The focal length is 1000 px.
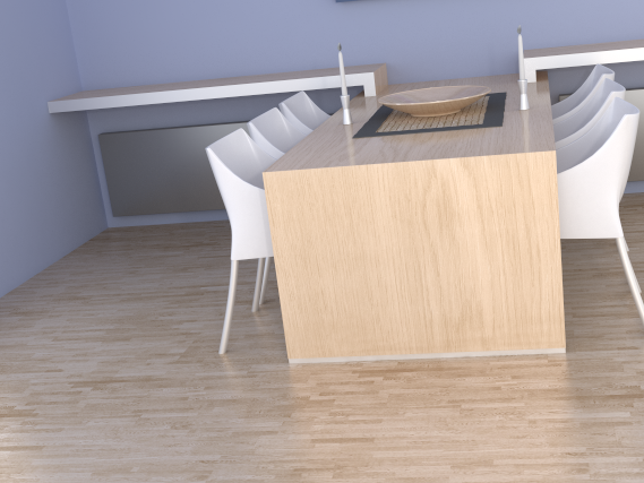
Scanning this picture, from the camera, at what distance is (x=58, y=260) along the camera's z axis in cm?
561

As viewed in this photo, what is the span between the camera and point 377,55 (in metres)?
5.65

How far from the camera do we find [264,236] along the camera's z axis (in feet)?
12.3

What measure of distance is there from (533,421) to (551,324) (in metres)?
0.55

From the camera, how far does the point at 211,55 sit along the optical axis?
19.2 ft

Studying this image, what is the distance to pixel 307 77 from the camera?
534cm

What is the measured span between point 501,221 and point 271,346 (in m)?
1.06

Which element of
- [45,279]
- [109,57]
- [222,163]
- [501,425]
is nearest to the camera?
[501,425]

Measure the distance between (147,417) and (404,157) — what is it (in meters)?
1.24

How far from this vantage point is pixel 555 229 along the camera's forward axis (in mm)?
3352

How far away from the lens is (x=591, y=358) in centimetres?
339

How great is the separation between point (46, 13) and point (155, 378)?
2.81m

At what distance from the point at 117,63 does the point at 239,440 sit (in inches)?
135

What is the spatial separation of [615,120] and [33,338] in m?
2.56

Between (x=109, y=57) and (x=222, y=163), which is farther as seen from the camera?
(x=109, y=57)

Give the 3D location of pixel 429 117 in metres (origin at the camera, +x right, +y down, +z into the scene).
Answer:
(0.46, -0.53, 4.30)

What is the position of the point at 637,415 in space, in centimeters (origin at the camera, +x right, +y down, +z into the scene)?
(94, 52, 293)

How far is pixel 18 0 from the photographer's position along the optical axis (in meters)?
5.40

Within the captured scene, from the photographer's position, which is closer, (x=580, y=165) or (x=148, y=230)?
(x=580, y=165)

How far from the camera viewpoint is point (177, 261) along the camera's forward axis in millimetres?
5285

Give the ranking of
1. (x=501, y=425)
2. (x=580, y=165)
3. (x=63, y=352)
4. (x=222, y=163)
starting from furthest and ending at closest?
(x=63, y=352)
(x=222, y=163)
(x=580, y=165)
(x=501, y=425)

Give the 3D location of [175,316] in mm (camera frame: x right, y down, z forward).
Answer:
(-634, 326, 4396)
